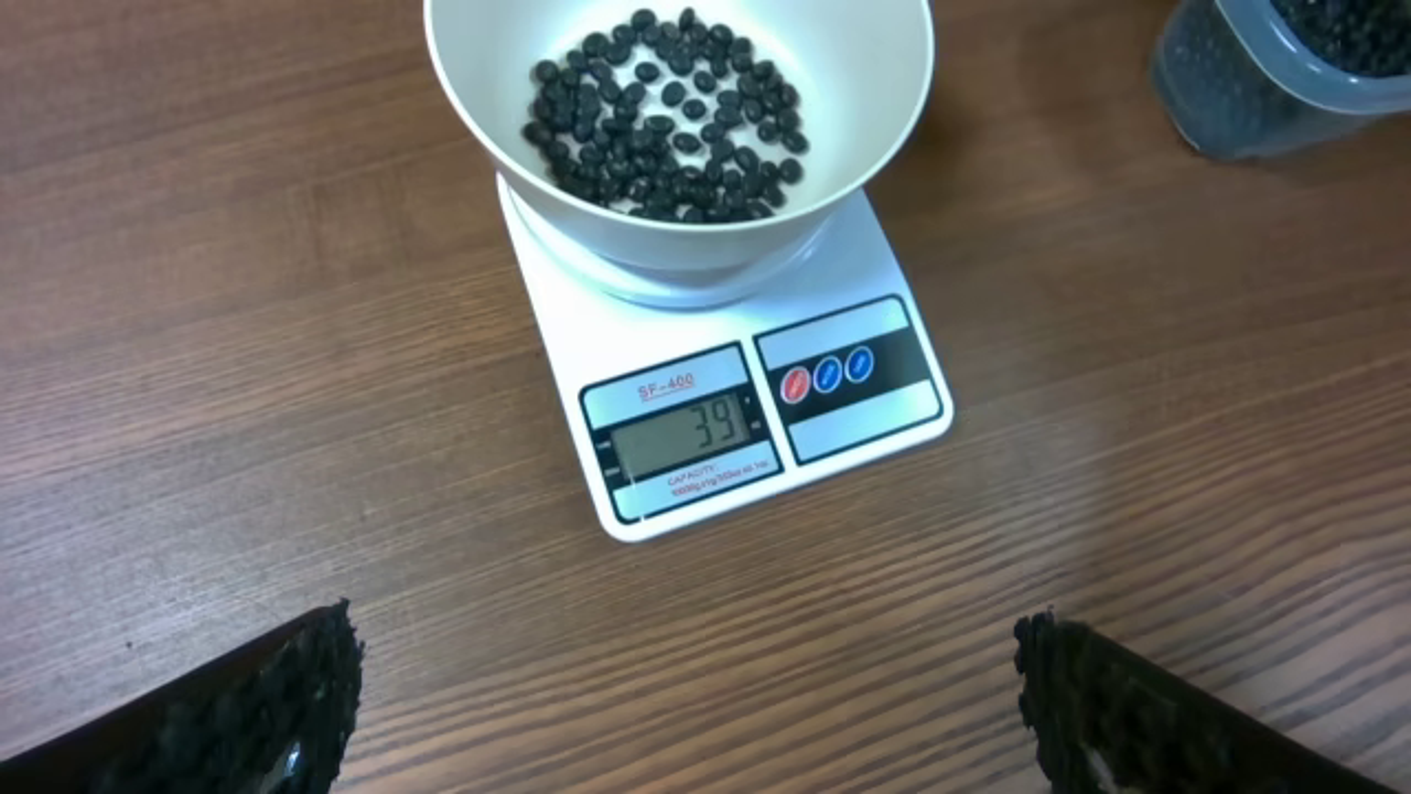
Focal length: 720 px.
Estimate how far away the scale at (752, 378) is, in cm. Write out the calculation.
Actual span: about 15.1 cm
Edges: (552, 366), (894, 256)
Span in pixels = sqrt((894 - 552)^2 + (366 - 256)^2) = 359 px
Distance = focal length * actual span / span in pixels = 720 * 15.1 / 359 = 30.3 cm
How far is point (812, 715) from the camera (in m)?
0.272
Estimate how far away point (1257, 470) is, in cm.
32.2
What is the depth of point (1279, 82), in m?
0.304
